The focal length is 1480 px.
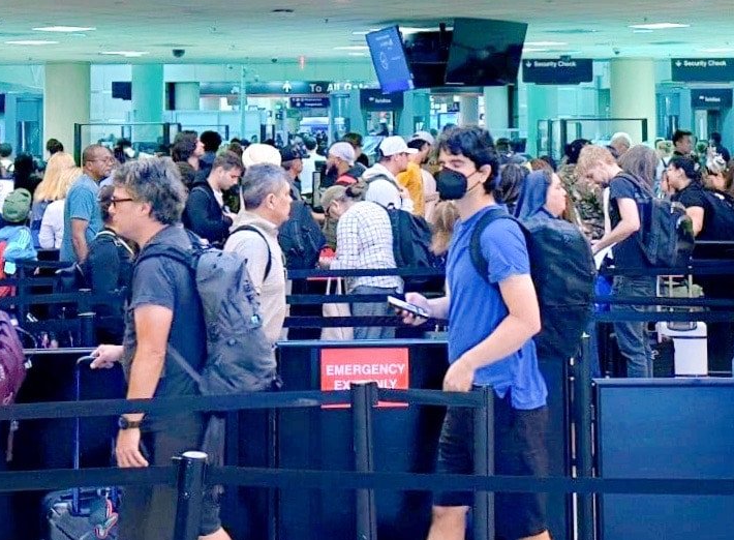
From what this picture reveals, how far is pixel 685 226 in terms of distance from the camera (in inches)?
471

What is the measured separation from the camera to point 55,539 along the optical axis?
5.73m

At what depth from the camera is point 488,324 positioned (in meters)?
5.32

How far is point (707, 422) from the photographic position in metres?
6.37

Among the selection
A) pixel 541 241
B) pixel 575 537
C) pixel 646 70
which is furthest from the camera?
pixel 646 70

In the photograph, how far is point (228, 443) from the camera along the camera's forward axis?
639 cm

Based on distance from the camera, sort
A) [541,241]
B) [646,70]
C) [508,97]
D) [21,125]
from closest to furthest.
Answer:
[541,241], [508,97], [646,70], [21,125]

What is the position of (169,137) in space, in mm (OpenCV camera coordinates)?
(-4199, -2820, 31664)

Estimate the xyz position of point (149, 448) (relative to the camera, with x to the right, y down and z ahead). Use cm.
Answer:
(-79, 65, 545)

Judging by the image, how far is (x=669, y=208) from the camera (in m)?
10.9

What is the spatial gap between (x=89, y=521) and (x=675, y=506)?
8.16 feet

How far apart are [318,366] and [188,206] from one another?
419 cm

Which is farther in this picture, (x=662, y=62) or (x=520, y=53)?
(x=662, y=62)

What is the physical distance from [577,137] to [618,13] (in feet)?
30.8

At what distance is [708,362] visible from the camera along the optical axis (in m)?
12.9

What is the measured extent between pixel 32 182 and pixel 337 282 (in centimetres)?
463

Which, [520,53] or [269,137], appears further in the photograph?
[269,137]

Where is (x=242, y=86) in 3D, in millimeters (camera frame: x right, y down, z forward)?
(-3015, -4445, 36088)

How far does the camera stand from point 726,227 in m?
12.5

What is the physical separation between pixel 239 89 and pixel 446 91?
51.4 ft

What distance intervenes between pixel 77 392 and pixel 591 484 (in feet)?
9.99

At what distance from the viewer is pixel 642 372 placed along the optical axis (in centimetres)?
1036

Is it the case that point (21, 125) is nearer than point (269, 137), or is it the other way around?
point (269, 137)
